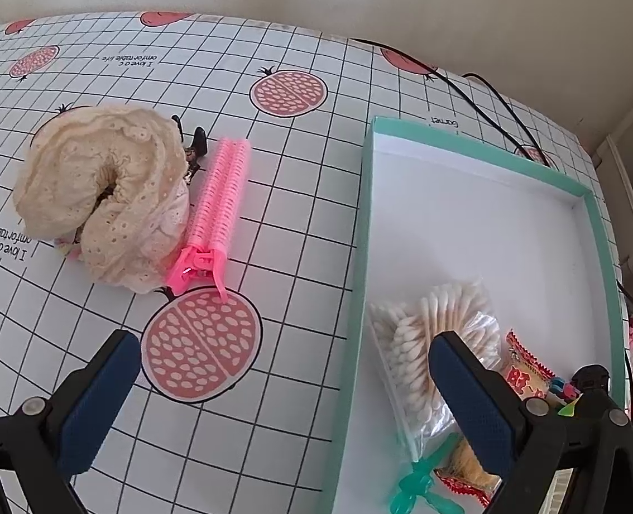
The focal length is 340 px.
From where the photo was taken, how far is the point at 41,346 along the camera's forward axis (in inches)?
6.00

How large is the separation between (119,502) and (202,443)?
0.211 ft

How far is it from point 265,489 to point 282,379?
0.063 meters

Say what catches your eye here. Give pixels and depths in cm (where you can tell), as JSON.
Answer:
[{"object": "grid-patterned tablecloth", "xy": [284, 75], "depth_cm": 27.9}, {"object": "pink bristled hair-roller clip", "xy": [220, 197], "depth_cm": 19.2}, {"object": "red-and-yellow snack packet", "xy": [527, 374], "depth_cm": 16.8}, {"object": "shallow mint-green cardboard tray", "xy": [358, 297], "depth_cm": 18.1}, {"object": "black cable", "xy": [497, 93]}, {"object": "small teal plastic toy", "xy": [416, 490], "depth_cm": 14.7}]

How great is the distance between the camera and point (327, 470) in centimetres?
15.6

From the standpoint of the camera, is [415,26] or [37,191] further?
[415,26]

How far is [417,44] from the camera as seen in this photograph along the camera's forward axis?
1.220 ft

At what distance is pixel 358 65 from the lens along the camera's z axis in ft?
1.000

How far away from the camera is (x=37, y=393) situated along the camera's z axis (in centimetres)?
14.0

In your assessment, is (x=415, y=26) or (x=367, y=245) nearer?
(x=367, y=245)

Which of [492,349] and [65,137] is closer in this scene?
[65,137]

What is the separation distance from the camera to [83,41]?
27.6 cm

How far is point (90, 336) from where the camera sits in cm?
16.3

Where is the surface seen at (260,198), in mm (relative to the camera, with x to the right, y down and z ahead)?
(-37, -38, 221)

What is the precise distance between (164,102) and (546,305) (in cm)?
34.7

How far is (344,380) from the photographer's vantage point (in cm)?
17.4

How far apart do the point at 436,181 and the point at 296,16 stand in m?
0.307

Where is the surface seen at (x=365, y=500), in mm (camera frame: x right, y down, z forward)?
(30, 133, 152)
